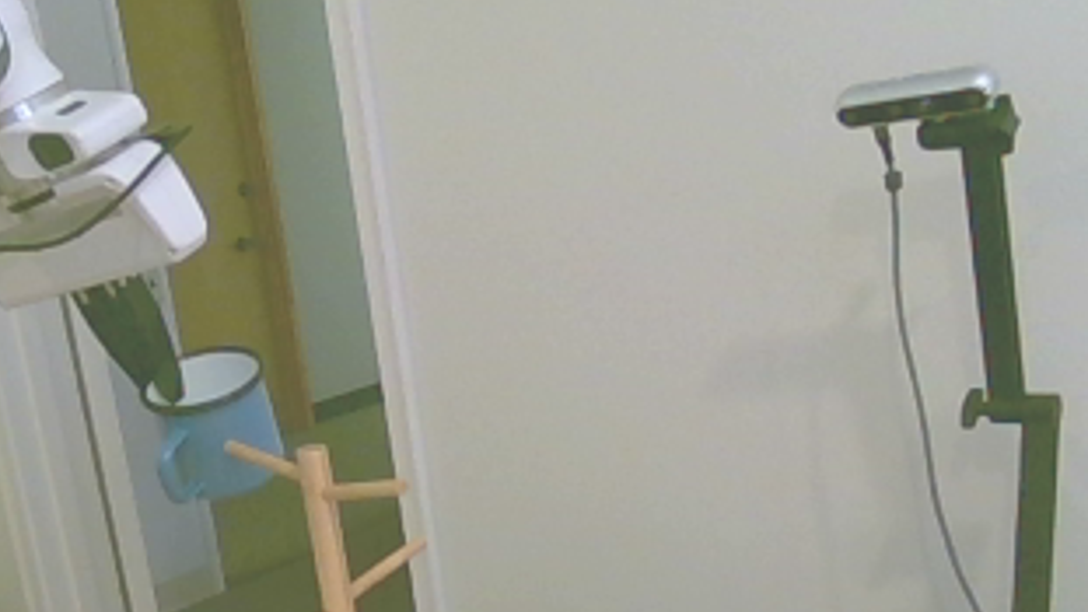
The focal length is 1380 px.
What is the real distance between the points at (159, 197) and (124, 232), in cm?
3.8
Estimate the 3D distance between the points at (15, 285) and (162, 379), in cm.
12.1
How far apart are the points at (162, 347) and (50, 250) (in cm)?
9.8
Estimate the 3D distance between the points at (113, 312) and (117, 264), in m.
0.050
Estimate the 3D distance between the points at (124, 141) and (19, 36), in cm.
9.1
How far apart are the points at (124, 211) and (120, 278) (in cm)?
6.3
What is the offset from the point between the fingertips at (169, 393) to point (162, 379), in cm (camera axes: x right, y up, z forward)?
-0.1, 0.8, -1.9
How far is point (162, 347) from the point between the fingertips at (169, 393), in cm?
3.7
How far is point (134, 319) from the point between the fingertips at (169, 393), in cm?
6.7
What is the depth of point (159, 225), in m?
0.865
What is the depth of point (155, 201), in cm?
86.3
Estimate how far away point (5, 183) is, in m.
0.875
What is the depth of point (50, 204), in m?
0.902
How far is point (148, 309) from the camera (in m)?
0.952
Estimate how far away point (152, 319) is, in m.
0.956
